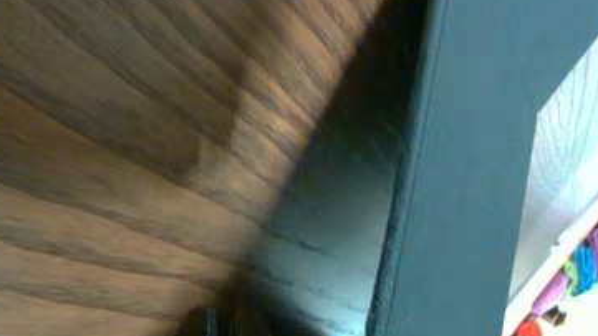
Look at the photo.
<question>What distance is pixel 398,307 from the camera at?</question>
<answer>0.119 m.</answer>
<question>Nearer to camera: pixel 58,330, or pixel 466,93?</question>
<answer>Pixel 58,330.</answer>
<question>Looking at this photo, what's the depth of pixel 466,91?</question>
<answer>0.152 m.</answer>
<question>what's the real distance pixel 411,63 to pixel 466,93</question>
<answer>0.018 m.</answer>
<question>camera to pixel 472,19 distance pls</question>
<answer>0.147 m.</answer>
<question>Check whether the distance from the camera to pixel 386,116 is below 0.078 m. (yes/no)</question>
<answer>No.</answer>
